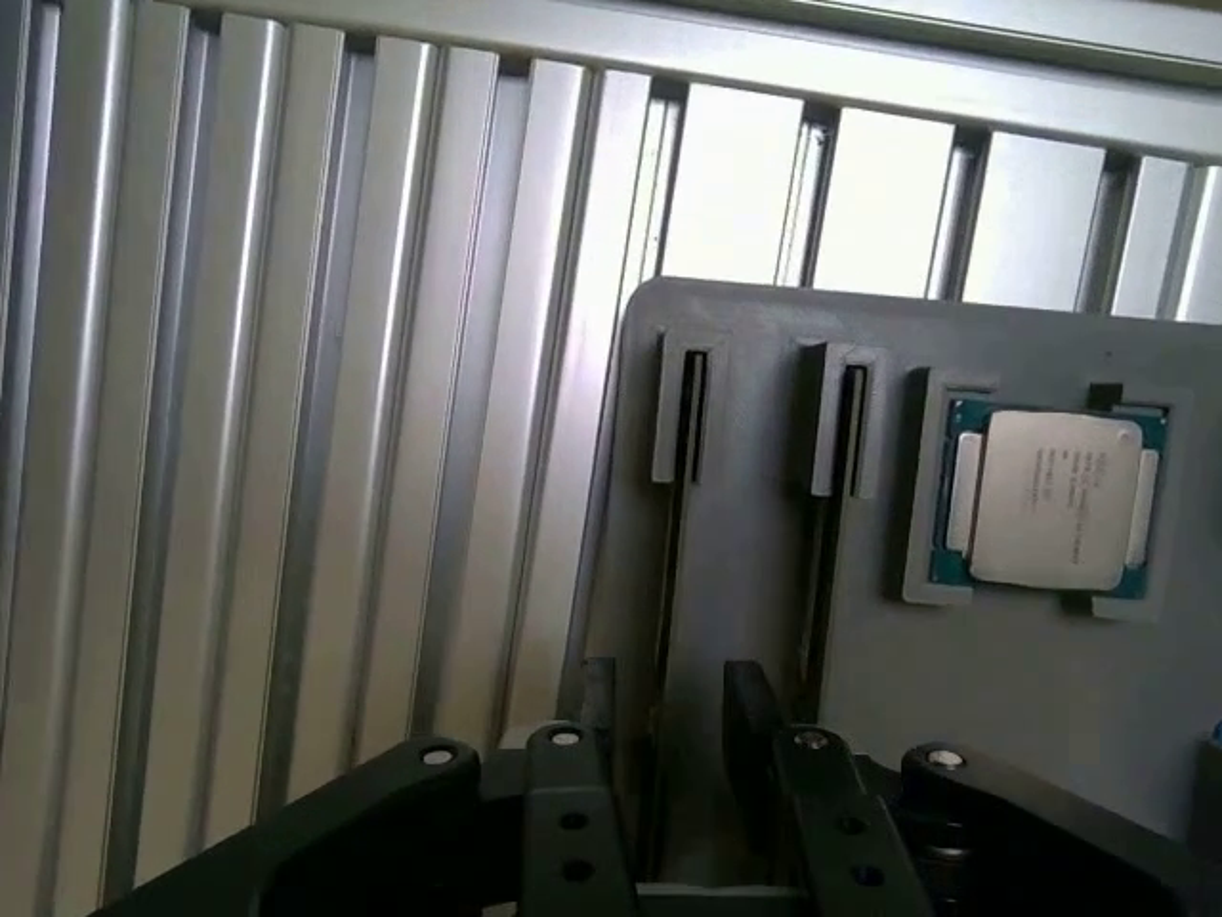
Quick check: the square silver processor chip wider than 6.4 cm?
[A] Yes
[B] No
B
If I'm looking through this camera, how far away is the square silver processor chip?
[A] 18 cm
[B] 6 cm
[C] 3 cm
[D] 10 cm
A
